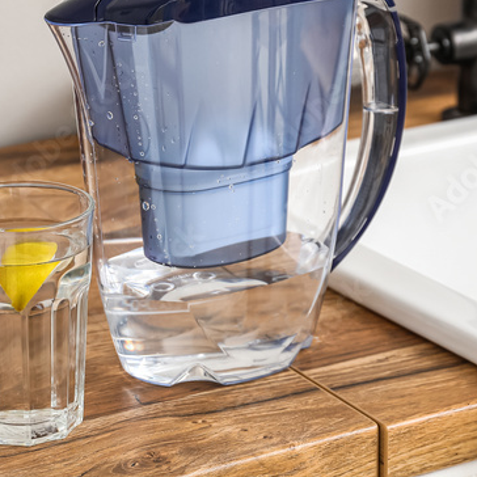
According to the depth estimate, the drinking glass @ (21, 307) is 108.7 cm from the camera.
